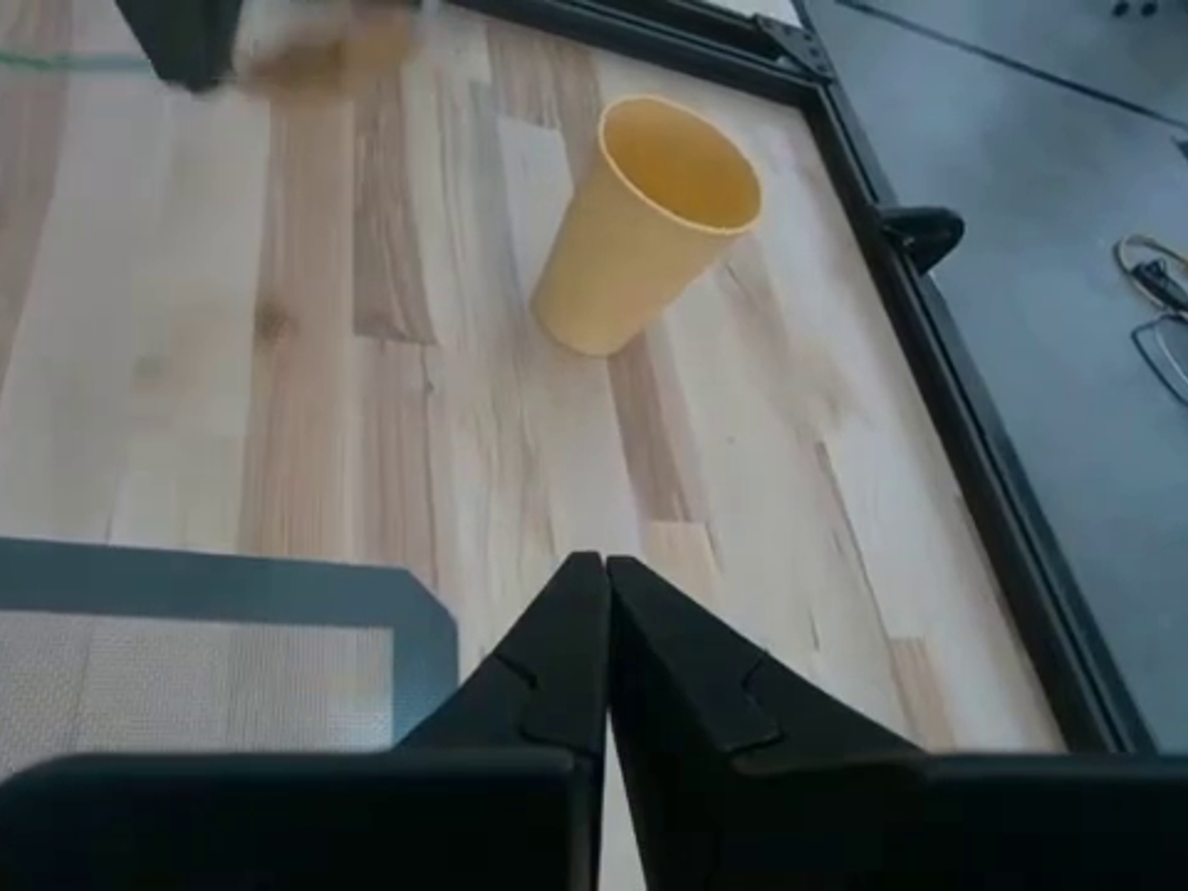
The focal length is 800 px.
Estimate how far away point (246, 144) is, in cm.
40.3
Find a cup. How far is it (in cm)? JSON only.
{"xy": [634, 211], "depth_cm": 32.9}
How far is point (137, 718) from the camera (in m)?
0.259
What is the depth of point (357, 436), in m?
0.342
